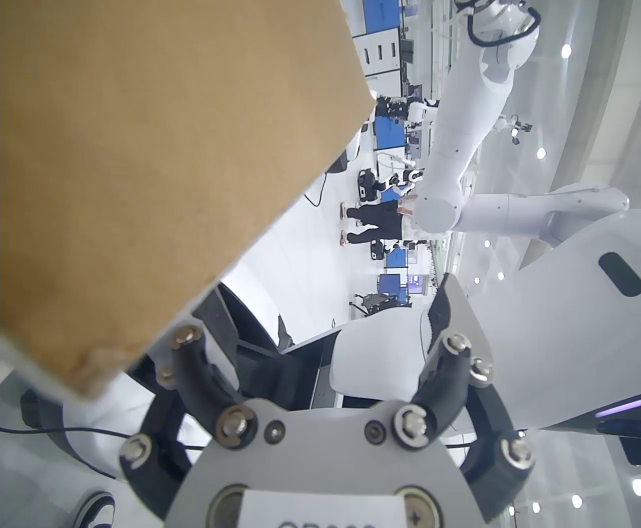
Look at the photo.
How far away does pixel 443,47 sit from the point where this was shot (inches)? 195.4 in.
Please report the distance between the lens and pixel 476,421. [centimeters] 7.5 cm.
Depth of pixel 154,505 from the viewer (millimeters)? 54 mm.
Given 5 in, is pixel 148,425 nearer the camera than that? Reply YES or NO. YES.
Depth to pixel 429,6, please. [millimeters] 4616 mm.
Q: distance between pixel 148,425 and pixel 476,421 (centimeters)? 10.3 cm.
